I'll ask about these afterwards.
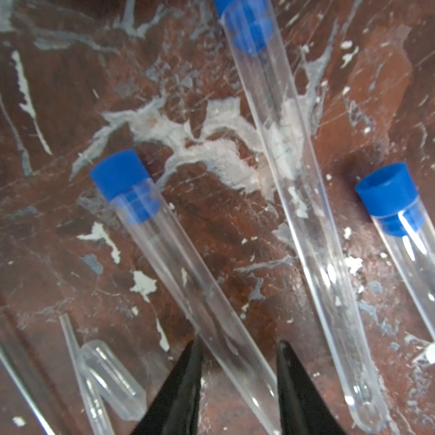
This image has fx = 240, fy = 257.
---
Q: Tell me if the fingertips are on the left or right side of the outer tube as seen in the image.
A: left
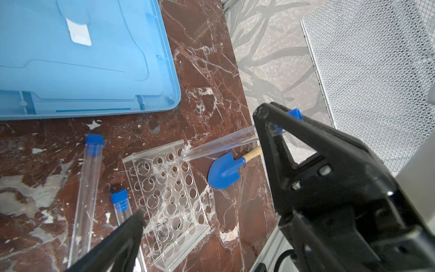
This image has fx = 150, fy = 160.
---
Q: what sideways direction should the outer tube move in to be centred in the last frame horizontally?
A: right
